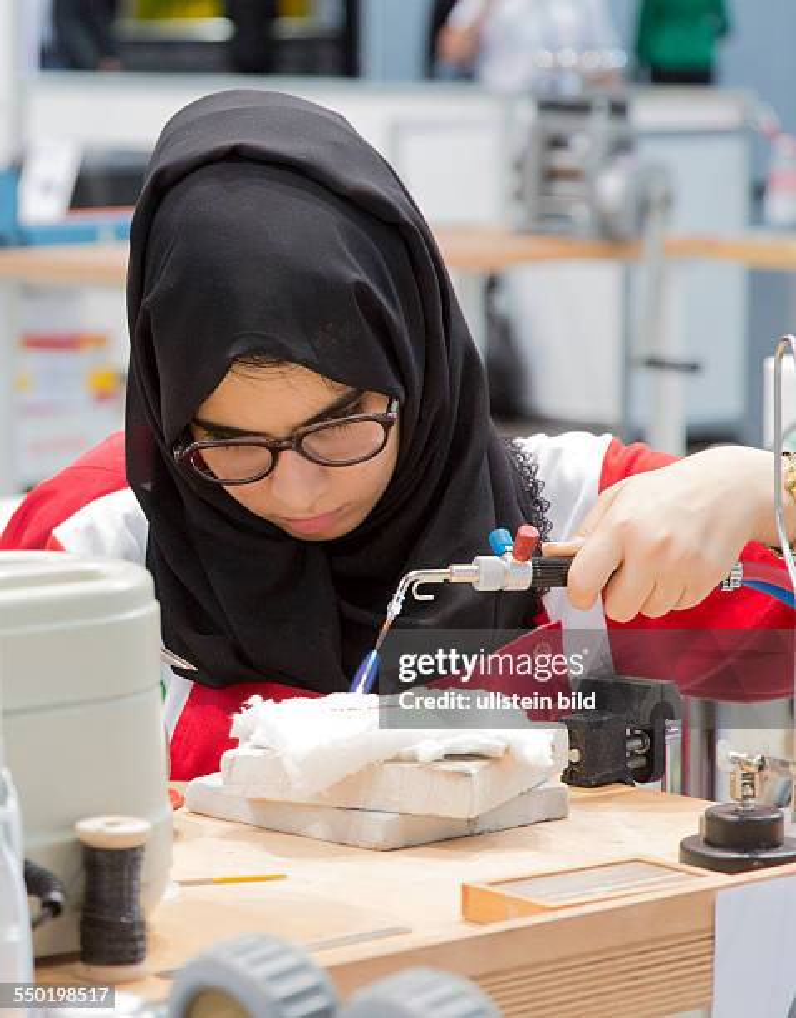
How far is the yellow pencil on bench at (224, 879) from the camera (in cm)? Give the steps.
Opposite edges: (175, 883), (287, 876)
Physical span ≈ 5.0 cm
Apparent span = √((287 − 175)² + (883 − 876)²) = 112 px
Focal length ≈ 2910 px
Distance from the camera = focal length × physical span ÷ apparent span = 2910 × 5.0 ÷ 112 = 129.9 cm
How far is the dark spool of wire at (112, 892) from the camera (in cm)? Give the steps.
Opposite edges: (112, 816), (112, 969)
Physical span ≈ 6.2 cm
Apparent span = 969 − 816 = 153 px
Distance from the camera = focal length × physical span ÷ apparent span = 2910 × 6.2 ÷ 153 = 117.9 cm
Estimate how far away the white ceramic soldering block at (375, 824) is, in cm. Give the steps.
Opposite edges: (185, 807), (565, 817)
Physical span ≈ 18.0 cm
Apparent span = √((565 − 185)² + (817 − 807)²) = 380 px
Distance from the camera = focal length × physical span ÷ apparent span = 2910 × 18.0 ÷ 380 = 137.8 cm
